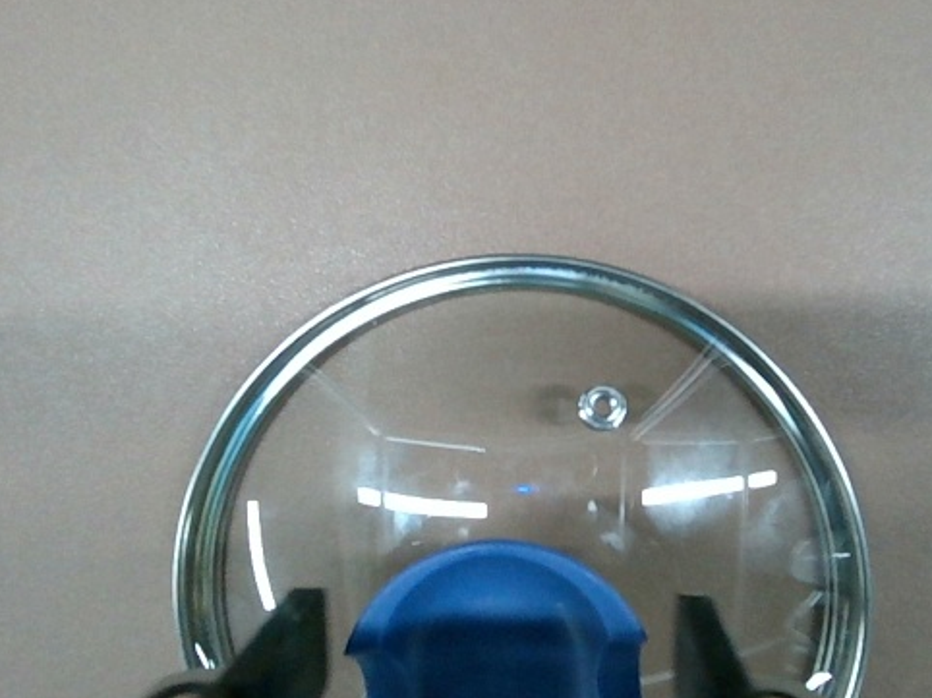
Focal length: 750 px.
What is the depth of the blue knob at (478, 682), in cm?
13.5
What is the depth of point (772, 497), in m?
0.191
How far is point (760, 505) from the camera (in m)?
0.191
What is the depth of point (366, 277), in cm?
18.9
